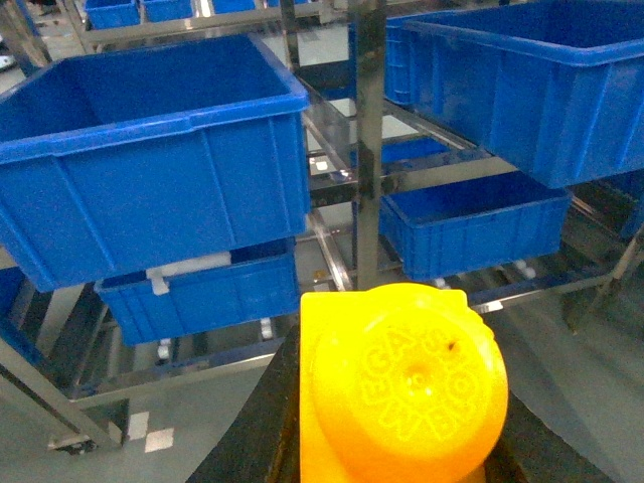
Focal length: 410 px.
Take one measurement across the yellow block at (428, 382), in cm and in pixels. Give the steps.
Physical span ≈ 3.5 cm
Edge pixels: (300, 382), (507, 382)
Apparent span = 507 - 300 = 207 px
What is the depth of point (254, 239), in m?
0.50
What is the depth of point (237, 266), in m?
0.88
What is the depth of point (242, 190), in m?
0.45
